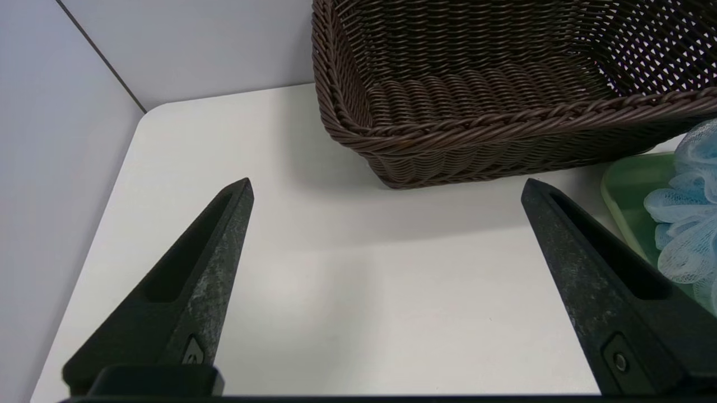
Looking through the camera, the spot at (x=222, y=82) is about 15.7 inches away.
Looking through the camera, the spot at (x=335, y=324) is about 10.0 inches away.
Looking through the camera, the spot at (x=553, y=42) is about 14.2 inches away.
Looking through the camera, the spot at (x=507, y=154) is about 10.3 inches away.
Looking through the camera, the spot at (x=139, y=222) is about 12.7 inches away.
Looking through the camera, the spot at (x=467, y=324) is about 9.5 inches away.
